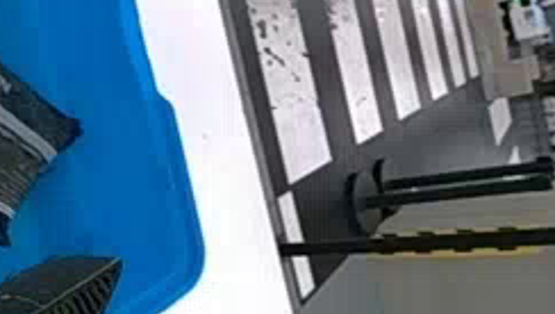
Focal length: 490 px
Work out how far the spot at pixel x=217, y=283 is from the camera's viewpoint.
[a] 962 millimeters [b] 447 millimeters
b
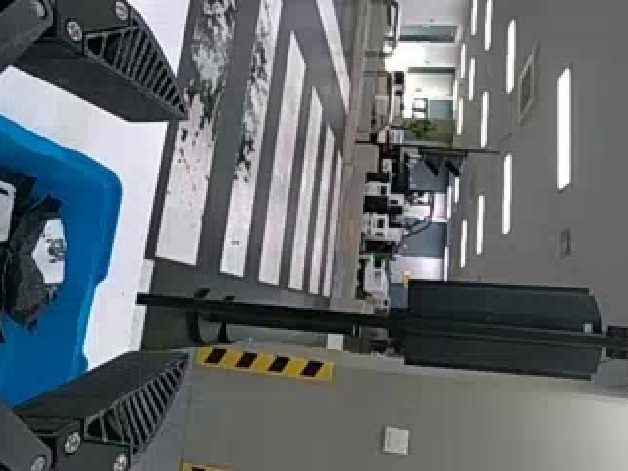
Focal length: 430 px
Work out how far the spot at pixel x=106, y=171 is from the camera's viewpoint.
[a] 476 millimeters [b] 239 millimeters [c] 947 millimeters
a
